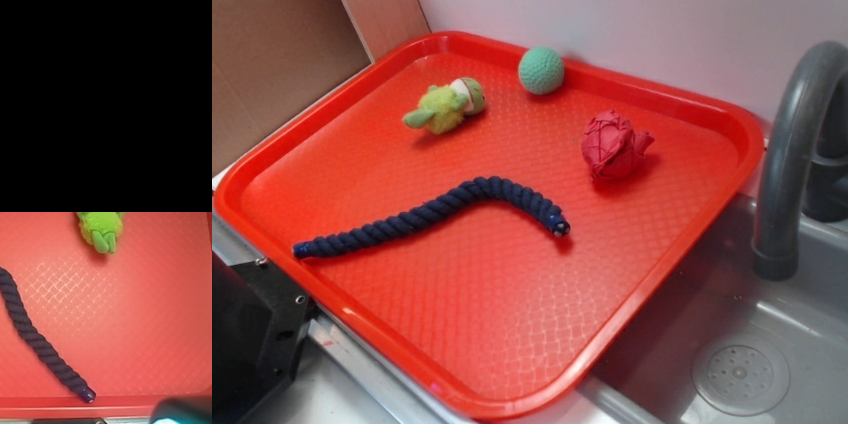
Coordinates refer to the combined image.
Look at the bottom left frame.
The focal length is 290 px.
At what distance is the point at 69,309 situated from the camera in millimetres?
300

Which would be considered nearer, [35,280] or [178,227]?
[35,280]

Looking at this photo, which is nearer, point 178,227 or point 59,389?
point 59,389

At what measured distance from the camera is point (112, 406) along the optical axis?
0.937 ft

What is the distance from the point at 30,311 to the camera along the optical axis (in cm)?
29.0

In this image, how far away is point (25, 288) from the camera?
0.29m

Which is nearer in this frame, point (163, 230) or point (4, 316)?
point (4, 316)

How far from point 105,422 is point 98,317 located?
0.346 feet

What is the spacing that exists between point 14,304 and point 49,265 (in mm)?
58

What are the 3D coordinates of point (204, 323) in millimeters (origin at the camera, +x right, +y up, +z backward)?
(106, -6, -334)

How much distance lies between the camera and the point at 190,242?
34.3cm

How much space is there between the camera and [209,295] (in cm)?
33.9

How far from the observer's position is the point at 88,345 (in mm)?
300

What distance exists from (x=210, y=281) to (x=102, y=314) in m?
0.13

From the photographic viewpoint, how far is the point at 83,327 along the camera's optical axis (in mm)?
301

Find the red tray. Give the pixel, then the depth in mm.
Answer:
(170, 329), 323 mm

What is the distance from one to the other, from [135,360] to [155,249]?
12.3 cm

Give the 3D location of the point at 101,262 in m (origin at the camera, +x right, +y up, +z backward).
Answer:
(-0.004, 0.059, -0.315)
